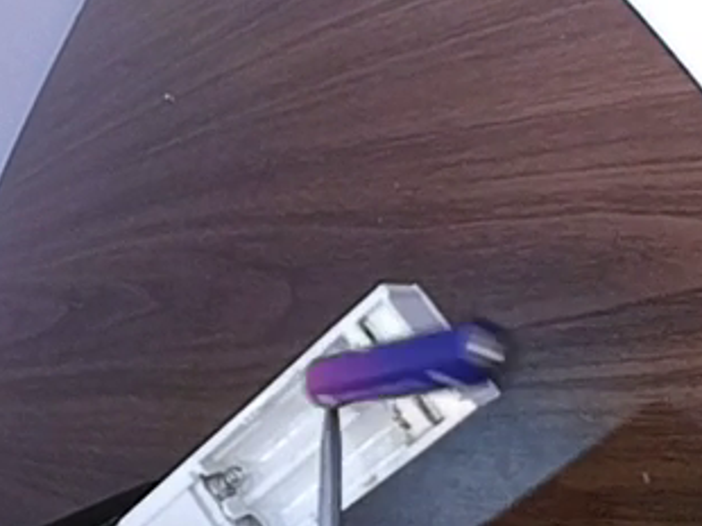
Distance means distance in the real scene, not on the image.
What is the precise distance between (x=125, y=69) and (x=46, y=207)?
0.367 ft

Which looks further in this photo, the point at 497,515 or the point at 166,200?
the point at 166,200

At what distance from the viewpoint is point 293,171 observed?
316mm

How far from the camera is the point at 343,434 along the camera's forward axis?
14.8 cm

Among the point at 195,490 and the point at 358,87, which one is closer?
the point at 195,490

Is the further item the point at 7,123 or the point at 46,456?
the point at 7,123

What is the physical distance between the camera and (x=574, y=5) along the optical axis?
25.1 cm

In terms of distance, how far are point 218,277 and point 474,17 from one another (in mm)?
148

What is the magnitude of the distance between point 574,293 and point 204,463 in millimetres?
107

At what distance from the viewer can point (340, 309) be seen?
25.9cm

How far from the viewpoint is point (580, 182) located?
217mm

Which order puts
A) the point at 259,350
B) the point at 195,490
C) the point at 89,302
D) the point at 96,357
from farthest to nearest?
the point at 89,302 > the point at 96,357 > the point at 259,350 > the point at 195,490

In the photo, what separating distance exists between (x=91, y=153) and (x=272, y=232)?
9.39 inches

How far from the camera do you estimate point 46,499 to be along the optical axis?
13.30 inches

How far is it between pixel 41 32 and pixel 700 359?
2.424ft

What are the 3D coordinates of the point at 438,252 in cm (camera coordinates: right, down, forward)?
(2.7, -0.3, 24.2)

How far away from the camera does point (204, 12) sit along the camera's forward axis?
466mm

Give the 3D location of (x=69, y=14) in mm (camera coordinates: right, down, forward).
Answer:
(-296, -271, 758)

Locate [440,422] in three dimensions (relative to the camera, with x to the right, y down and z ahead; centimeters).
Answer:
(1.6, 2.9, 13.6)

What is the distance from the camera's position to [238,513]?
0.511 feet

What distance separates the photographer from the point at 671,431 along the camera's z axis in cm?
16.6

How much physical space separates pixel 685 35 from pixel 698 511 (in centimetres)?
13.9

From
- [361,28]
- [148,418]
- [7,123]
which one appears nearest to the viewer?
[148,418]
